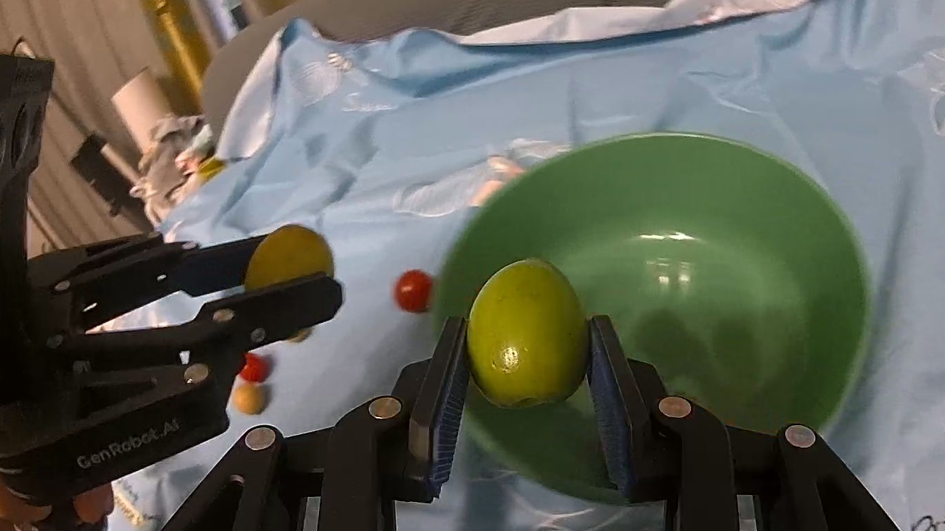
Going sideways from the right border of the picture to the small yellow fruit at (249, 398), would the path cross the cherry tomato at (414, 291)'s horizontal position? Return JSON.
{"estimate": "yes"}
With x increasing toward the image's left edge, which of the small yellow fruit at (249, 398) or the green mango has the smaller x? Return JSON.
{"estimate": "the green mango"}
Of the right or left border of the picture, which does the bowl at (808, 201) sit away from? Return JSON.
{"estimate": "left"}
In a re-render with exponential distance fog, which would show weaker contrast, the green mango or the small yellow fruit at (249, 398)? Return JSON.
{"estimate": "the small yellow fruit"}
